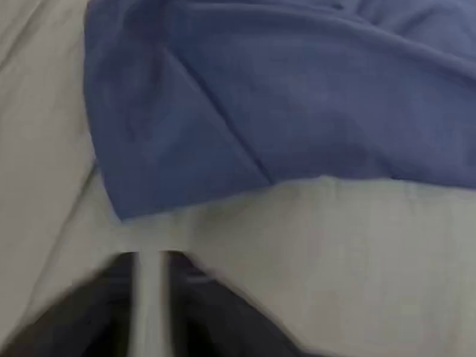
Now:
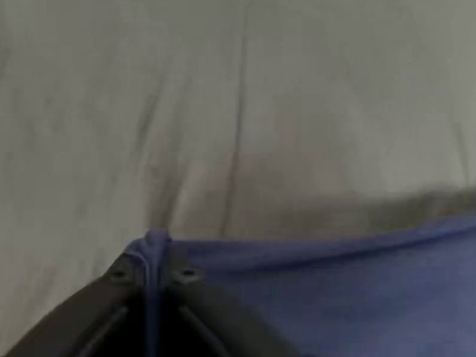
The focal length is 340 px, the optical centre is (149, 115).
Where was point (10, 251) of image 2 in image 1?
out of view
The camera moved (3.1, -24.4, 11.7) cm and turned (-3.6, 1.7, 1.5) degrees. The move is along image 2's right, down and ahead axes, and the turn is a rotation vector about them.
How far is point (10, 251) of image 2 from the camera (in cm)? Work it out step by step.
Same point in image 1: out of view, so can't triangulate
Depth by eye ≈ 13.6 cm
